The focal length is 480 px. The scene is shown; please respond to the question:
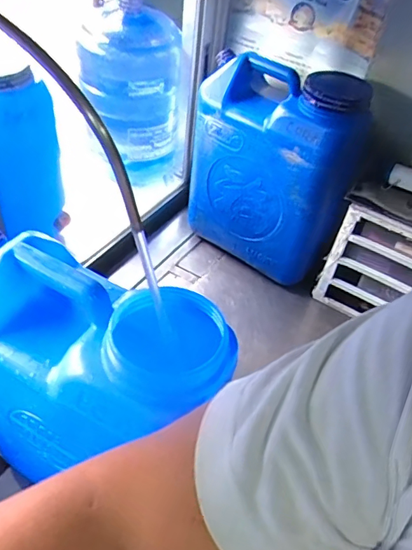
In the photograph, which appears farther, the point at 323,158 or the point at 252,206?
the point at 252,206

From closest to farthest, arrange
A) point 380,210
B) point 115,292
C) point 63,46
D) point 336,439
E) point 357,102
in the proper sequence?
point 336,439, point 115,292, point 357,102, point 380,210, point 63,46

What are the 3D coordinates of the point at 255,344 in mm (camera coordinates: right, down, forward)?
(108, 154, 1056)

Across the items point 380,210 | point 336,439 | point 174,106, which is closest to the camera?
point 336,439

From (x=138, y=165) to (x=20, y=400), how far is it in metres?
0.922

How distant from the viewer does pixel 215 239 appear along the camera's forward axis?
117.1 cm

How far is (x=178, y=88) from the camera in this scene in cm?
125.8

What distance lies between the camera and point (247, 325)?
1.068m

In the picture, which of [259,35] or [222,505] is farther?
[259,35]

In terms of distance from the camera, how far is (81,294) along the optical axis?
1.582 feet

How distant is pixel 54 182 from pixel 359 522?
1.008 meters

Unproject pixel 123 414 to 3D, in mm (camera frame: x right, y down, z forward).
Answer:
(-78, 132, 450)

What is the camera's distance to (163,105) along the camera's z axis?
123.9 cm

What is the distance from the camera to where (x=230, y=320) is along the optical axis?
3.502ft

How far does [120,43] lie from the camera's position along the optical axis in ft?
3.693

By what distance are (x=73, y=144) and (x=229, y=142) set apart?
0.557 m

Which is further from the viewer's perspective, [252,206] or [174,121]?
[174,121]

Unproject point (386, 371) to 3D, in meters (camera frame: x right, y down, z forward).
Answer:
(0.078, 0.042, 0.209)

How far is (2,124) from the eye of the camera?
35.28 inches

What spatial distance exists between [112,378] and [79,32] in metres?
0.970

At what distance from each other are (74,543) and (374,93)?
86.8cm

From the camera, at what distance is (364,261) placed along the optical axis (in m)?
1.002

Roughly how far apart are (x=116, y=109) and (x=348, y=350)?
1.129m
